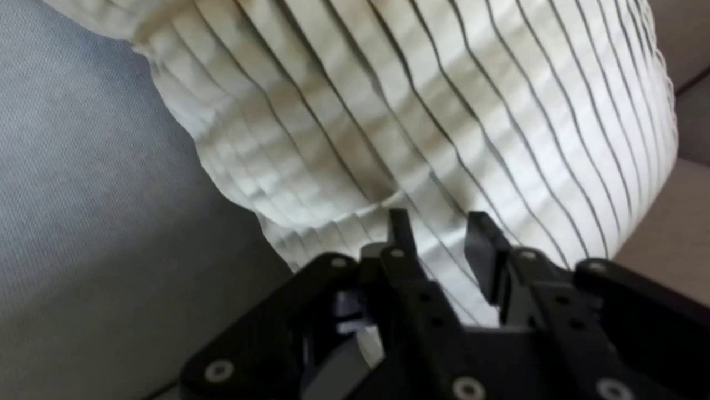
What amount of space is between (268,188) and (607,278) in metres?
0.13

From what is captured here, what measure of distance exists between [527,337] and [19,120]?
29.3cm

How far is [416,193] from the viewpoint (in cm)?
16.7

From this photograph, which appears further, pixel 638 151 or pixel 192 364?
pixel 638 151

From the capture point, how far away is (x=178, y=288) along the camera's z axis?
1.016 ft

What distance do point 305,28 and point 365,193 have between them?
0.07 m

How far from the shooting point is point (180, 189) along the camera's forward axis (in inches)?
11.34

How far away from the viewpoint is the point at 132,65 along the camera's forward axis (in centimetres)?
25.4

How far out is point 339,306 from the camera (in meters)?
0.12

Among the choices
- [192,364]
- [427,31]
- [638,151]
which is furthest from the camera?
[638,151]

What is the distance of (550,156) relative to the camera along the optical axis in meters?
0.18

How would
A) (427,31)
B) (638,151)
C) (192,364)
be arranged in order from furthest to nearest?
1. (638,151)
2. (427,31)
3. (192,364)

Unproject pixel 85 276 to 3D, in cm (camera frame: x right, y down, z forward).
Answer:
(-19.0, 5.4, 28.4)

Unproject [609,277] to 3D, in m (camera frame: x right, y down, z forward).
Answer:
(0.070, 0.022, 0.114)

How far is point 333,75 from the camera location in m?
0.15

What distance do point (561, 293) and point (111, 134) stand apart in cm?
27.2

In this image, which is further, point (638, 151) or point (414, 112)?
point (638, 151)

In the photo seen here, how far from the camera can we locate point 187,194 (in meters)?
0.29

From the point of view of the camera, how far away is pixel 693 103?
413mm

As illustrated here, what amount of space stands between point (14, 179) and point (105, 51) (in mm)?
97

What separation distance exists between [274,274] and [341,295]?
9.17 inches

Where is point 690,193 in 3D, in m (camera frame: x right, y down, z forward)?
(0.255, -0.005, 0.312)

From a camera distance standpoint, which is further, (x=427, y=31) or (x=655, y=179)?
(x=655, y=179)
